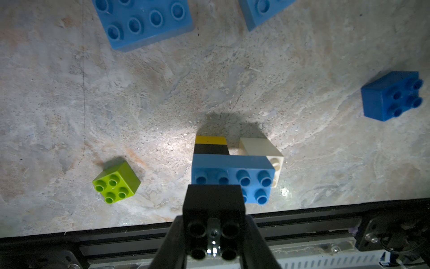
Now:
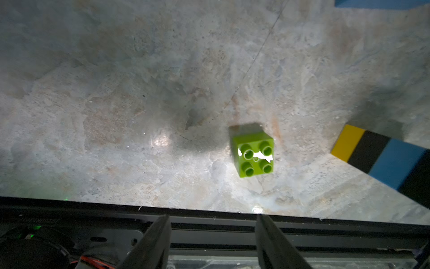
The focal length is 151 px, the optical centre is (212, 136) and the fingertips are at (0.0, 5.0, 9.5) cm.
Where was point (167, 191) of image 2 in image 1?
[78, 218]
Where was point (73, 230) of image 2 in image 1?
[24, 256]
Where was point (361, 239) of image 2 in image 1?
[276, 228]
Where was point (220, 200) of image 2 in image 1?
[122, 217]
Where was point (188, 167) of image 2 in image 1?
[83, 199]
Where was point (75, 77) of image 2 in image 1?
out of view
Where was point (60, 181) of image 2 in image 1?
[2, 225]
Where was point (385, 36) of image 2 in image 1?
[187, 57]
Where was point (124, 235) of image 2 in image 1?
[59, 254]
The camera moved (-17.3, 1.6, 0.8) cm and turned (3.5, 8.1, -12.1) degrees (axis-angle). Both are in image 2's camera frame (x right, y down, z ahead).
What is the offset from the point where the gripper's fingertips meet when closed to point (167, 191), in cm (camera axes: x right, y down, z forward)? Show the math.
Match in image 1: (78, 218)
Lens distortion: small
Without the rotation = (78, 218) rotated by (-3.5, -8.1, 12.1) degrees = (9, 206)
Parallax in x = 9 - 167 = -158 px
Pixels from centre = 9 - 212 = -203 px
Depth = (focal length * move right - pixels from centre * move ahead) / parallax = (151 * (-17.3) - (-203) * 0.8) / (-158) = (-2612.3 - (-162.4)) / (-158) = -2449.9 / (-158) = 15.5 cm
Right of the camera: about -4.6 cm
Down from the camera: about 5.2 cm
From the fingertips = (right, down, depth) - fingertips = (-4.6, 5.2, 15.5) - (0.0, 5.0, 9.5) = (-4.6, 0.2, 6.0) cm
Is that point where the fingertips would close? no
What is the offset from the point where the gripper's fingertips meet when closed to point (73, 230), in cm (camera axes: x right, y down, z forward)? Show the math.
Match in image 1: (24, 256)
Lens distortion: small
Without the rotation = (24, 256) rotated by (-3.5, -8.1, 12.1) degrees = (-88, 246)
Parallax in x = -88 - 73 = -161 px
Pixels from centre = -88 - 212 = -300 px
Depth = (focal length * move right - pixels from centre * move ahead) / parallax = (151 * (-17.3) - (-300) * 0.8) / (-161) = (-2612.3 - (-240)) / (-161) = -2372.3 / (-161) = 14.7 cm
Right of the camera: about -13.6 cm
Down from the camera: about 8.6 cm
From the fingertips = (right, down, depth) - fingertips = (-13.6, 8.6, 14.7) - (0.0, 5.0, 9.5) = (-13.6, 3.6, 5.2) cm
Is that point where the fingertips would close? no
